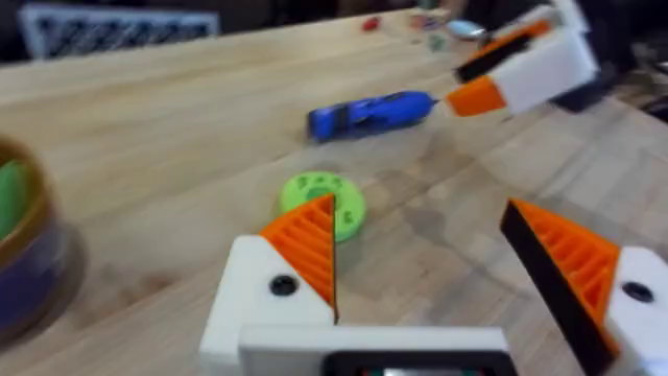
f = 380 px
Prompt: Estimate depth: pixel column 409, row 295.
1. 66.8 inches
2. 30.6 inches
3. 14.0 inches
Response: 3

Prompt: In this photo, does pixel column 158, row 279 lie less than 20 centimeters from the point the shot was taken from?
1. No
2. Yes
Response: 1

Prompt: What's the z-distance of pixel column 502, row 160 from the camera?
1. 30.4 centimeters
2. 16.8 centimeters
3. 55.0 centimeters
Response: 3

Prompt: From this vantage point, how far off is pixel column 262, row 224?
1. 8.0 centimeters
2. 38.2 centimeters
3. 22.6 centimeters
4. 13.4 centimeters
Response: 2

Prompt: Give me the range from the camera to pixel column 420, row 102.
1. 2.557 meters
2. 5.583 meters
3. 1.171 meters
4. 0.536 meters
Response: 4

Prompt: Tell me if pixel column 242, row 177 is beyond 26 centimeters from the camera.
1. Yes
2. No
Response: 1

